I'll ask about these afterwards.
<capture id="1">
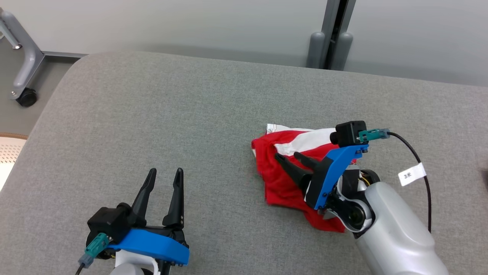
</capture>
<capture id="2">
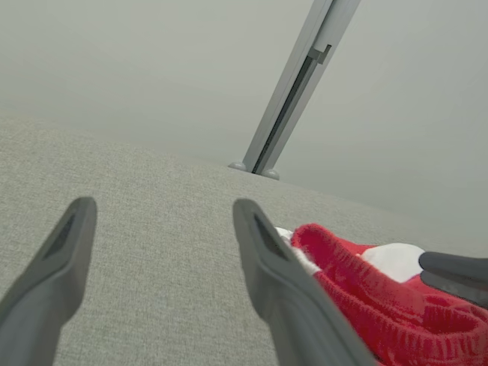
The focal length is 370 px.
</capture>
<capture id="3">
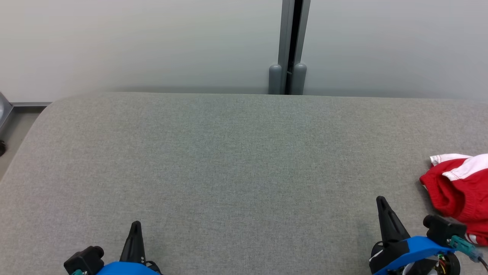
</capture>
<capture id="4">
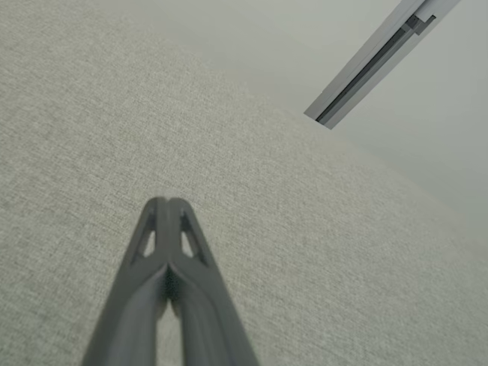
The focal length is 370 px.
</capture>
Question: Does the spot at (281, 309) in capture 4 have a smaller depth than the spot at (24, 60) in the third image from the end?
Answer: Yes

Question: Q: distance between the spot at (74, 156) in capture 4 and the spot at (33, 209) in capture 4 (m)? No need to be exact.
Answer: 0.04 m

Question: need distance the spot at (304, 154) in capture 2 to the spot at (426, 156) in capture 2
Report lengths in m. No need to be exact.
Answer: 0.26 m

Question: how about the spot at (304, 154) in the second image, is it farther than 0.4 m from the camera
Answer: Yes

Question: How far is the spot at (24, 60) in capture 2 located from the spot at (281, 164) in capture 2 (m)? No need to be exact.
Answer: 0.53 m

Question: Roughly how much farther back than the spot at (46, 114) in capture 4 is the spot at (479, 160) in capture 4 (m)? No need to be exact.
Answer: 0.61 m

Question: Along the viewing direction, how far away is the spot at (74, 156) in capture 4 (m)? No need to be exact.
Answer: 0.18 m

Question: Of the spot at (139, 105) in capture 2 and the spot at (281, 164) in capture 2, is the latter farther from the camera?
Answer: Yes

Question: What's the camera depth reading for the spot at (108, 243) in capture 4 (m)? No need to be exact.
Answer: 0.16 m

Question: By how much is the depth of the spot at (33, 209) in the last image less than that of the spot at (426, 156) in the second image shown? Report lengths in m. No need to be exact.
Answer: 0.69 m

